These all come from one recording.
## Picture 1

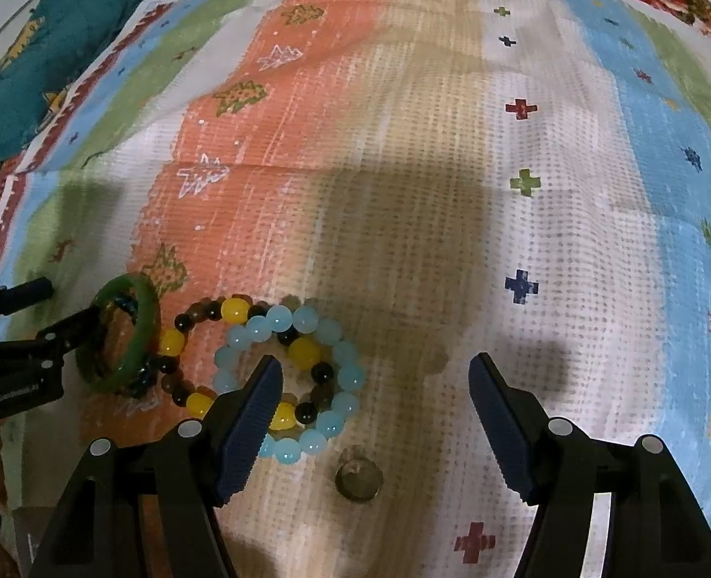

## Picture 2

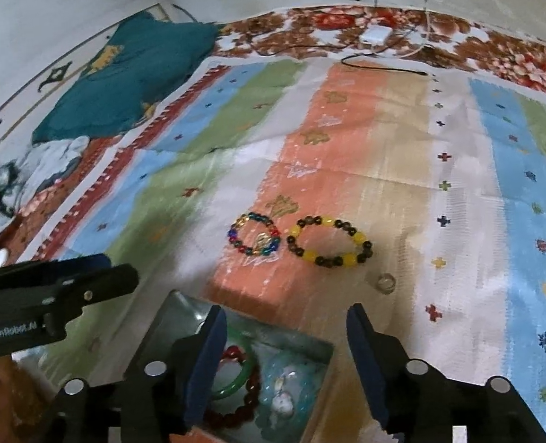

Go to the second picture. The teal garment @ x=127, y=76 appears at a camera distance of 25 in.
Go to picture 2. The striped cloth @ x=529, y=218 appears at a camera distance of 10 in.
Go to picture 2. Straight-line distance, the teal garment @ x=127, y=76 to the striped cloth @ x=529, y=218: 35 in.
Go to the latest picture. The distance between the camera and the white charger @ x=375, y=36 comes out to 26 in.
